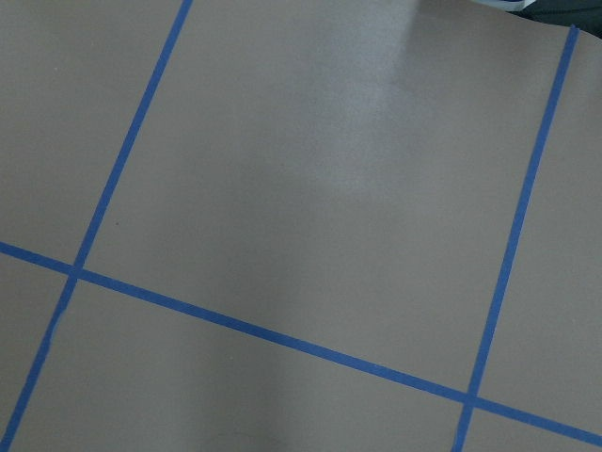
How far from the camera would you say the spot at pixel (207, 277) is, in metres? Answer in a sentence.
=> Seen from the camera, the spot at pixel (207, 277) lies at a depth of 0.424 m.
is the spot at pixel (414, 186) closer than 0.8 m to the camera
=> Yes.
